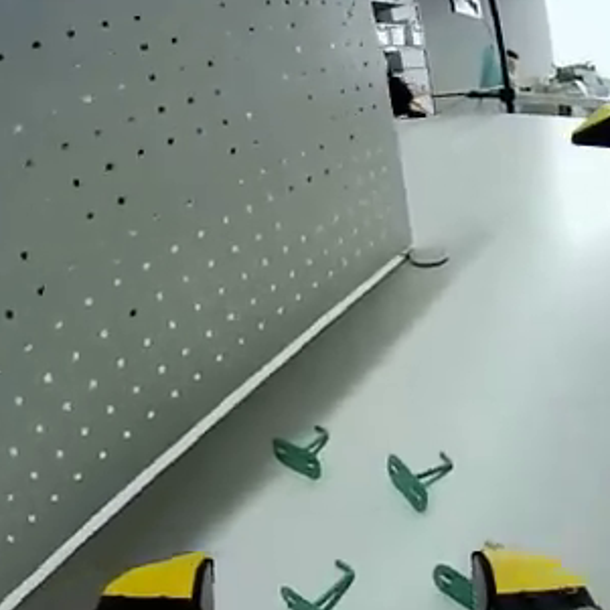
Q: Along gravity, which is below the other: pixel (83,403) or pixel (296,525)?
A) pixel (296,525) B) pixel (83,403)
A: A)
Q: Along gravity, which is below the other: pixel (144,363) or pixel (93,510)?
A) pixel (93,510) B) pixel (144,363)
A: A)
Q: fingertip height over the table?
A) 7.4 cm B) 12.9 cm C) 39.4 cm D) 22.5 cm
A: B)
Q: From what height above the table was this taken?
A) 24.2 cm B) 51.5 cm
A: A)
